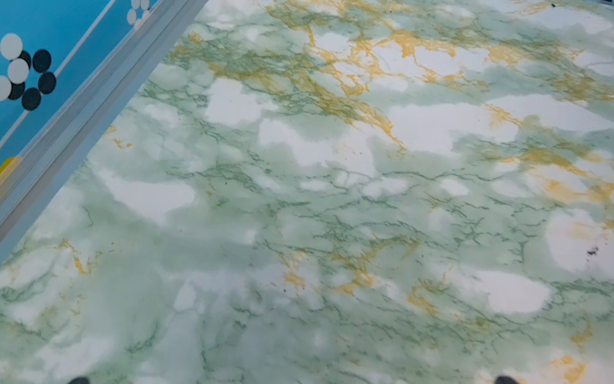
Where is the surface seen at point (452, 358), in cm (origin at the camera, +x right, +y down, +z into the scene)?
(7.4, 8.0, 21.8)

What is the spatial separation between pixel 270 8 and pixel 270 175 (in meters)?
0.169

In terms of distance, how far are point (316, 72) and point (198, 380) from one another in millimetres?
219

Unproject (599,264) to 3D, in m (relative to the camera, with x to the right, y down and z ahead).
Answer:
(0.171, 0.040, 0.252)

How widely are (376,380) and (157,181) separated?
168 mm

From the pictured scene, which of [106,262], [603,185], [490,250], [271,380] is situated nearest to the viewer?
[271,380]

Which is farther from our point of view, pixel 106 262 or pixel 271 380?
pixel 106 262

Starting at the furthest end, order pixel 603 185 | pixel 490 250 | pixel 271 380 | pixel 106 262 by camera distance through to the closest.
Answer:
pixel 603 185, pixel 490 250, pixel 106 262, pixel 271 380

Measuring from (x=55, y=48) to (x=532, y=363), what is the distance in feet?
1.226

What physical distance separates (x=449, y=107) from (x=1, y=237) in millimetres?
314

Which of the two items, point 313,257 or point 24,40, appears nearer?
point 313,257

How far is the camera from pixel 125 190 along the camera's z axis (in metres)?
0.249

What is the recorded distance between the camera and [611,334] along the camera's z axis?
23.2cm

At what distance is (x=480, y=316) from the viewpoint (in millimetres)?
230

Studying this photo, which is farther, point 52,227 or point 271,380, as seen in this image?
point 52,227

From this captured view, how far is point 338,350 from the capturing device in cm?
21.5

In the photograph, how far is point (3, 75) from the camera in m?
0.263

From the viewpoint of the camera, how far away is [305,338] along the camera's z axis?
0.216m

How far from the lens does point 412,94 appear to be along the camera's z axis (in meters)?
0.311

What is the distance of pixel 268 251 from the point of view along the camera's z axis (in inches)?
9.37

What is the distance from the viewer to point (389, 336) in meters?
0.220

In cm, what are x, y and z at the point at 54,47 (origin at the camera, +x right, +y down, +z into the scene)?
(-19.8, -10.6, 29.6)

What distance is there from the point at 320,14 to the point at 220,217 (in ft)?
0.669
